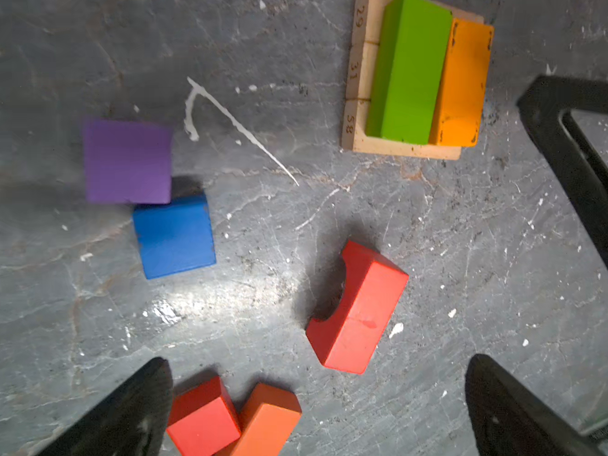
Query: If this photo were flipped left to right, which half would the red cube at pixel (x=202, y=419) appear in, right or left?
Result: right
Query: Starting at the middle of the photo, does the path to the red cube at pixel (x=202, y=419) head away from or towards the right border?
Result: away from
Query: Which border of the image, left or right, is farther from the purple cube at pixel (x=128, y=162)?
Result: right
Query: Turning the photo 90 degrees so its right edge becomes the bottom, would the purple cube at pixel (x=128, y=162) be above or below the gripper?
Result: above
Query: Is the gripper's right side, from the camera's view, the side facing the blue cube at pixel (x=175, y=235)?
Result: no
